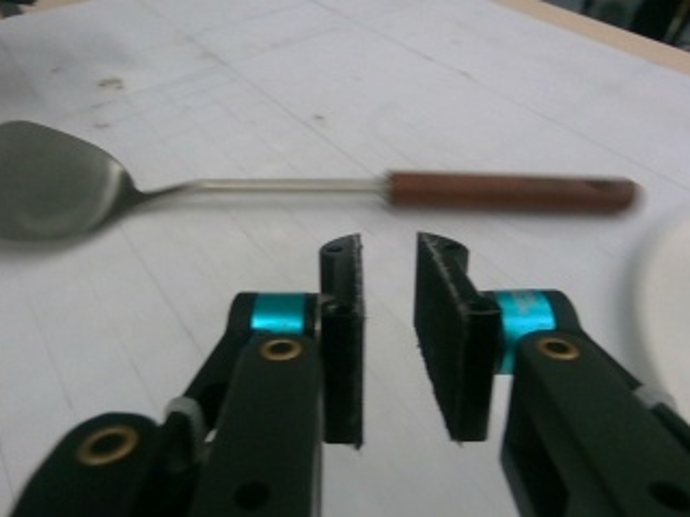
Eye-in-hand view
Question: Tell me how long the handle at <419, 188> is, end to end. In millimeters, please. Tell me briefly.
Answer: The longest side of the handle at <419, 188> is approximately 119 millimeters.

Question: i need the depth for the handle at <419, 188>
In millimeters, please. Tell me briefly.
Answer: Along the camera's viewing axis, the handle at <419, 188> is 225 millimeters out.

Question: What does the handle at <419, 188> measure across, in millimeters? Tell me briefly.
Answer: The width of the handle at <419, 188> is 17 millimeters.

